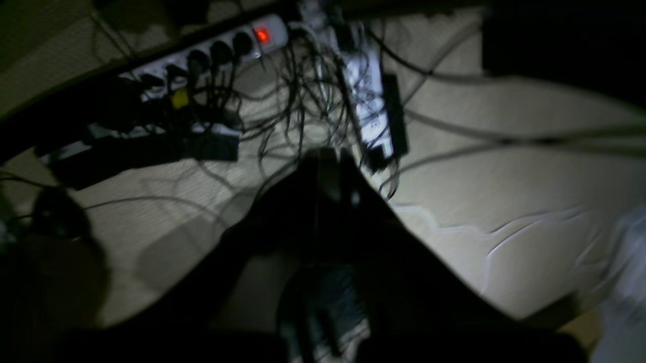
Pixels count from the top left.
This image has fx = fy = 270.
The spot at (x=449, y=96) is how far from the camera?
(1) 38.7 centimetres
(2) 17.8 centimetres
(2) 17.8 centimetres
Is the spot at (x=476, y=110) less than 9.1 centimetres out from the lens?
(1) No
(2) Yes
(1) No
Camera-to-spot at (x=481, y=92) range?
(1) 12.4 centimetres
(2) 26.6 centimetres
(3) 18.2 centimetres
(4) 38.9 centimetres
(3) 18.2 centimetres
